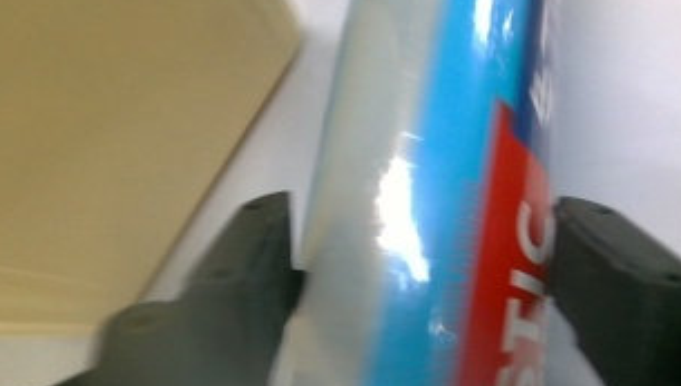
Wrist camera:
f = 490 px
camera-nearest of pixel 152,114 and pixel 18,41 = pixel 18,41
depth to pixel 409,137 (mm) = 82
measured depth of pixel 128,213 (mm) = 151
